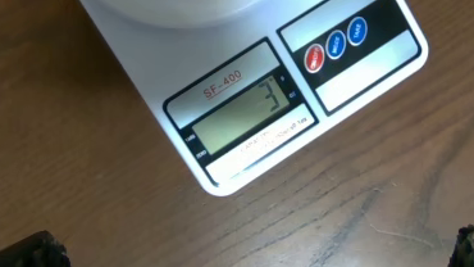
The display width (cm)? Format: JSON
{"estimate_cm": 1.8}
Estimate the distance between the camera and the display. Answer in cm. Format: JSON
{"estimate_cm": 22.5}
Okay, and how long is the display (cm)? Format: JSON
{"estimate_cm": 5.0}
